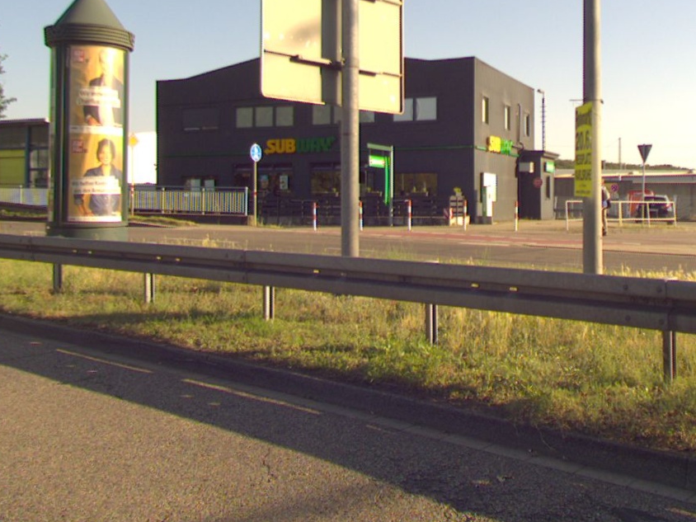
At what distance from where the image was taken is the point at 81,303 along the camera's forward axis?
991 cm

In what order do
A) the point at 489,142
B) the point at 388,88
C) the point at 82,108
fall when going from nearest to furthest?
the point at 388,88 → the point at 82,108 → the point at 489,142

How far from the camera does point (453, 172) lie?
36.6 m

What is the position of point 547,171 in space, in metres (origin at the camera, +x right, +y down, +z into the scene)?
(10.77, -4.66, 43.33)

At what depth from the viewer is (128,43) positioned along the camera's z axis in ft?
55.2

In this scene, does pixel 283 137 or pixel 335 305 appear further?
pixel 283 137

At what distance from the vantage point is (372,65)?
1076 cm

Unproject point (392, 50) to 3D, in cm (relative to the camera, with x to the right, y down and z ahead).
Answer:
(61, -278, 1102)

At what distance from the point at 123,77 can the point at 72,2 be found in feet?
5.66

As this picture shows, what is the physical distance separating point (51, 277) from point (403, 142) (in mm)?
26517

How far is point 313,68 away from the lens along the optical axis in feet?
32.7

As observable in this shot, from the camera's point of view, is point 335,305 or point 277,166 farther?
point 277,166

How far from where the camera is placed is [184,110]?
43.6 m

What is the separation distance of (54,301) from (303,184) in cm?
3039

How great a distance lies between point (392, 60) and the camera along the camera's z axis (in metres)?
11.0

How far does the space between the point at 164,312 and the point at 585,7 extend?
17.1ft

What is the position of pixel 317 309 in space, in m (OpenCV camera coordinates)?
(-0.30, 0.50, 9.04)

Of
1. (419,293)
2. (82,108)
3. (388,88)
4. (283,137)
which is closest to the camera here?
(419,293)

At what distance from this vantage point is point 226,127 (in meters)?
42.3

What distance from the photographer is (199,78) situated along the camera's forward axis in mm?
43009

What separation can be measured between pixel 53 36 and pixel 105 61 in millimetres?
1048

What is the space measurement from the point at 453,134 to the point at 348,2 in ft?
88.7
